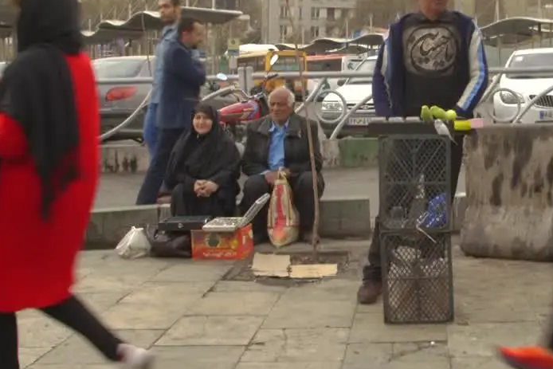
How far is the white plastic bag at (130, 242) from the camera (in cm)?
628.9
